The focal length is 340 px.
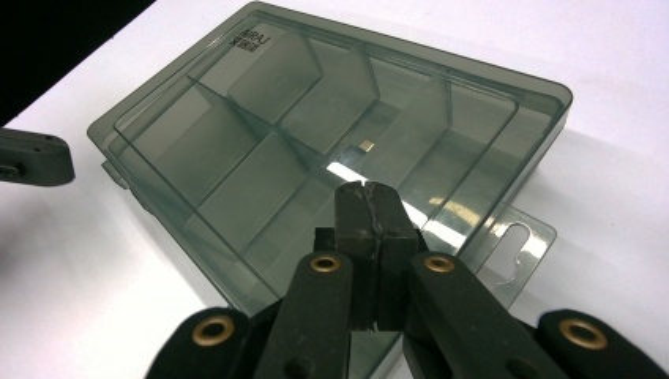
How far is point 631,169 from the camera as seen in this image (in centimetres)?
14.3

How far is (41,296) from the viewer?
21.4 cm

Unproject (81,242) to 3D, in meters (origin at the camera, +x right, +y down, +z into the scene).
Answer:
(-0.169, 0.035, 0.228)

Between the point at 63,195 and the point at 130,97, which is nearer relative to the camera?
the point at 130,97

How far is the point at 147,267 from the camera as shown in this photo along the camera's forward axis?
200 mm

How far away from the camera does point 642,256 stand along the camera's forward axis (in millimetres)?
127

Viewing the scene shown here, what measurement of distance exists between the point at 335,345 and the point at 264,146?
0.121 metres

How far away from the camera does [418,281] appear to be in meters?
0.067

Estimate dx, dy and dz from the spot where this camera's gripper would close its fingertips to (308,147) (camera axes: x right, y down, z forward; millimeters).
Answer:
(-20, -27, 39)

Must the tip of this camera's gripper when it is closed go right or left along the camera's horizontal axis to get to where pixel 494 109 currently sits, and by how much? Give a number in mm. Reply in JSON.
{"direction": "right", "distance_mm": 62}

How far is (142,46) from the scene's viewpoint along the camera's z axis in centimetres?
34.2

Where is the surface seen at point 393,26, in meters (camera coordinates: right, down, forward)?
(0.043, -0.115, 0.239)

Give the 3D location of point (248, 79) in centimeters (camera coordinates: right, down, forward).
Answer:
(-4.8, -6.2, 19.2)

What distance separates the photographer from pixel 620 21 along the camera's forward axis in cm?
18.2

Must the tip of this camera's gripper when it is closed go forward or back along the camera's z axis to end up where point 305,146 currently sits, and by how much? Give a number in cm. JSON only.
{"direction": "forward", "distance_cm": 4.0}

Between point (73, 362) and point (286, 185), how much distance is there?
5.88 inches

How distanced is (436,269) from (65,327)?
22.5 centimetres

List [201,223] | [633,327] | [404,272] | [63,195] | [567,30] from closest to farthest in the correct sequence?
[404,272]
[633,327]
[201,223]
[567,30]
[63,195]

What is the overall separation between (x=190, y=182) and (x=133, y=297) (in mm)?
72

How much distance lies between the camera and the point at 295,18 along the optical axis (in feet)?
0.667

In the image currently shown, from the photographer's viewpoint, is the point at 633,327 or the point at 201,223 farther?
the point at 201,223

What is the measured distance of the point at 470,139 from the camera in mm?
173

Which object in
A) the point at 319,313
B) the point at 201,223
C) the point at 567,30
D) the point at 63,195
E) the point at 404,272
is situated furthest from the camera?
the point at 63,195

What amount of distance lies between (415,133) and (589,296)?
93 mm

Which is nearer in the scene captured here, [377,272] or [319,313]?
[319,313]

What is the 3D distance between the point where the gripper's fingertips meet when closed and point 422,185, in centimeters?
6.7

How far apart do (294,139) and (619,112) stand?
0.496ft
